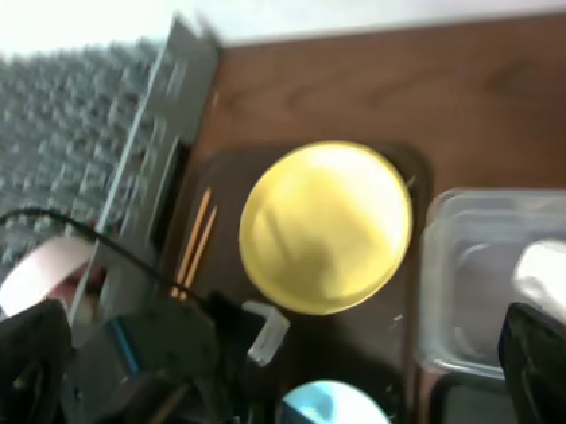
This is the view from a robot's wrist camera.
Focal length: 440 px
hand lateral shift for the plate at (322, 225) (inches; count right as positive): +1.8
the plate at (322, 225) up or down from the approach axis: down
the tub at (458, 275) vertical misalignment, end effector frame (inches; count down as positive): +7.0
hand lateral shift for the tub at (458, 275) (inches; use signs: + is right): +6.5
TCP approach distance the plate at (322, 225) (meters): 0.344
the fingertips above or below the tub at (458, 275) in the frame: below
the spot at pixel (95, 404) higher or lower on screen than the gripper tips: lower
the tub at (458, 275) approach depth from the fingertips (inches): 10.4
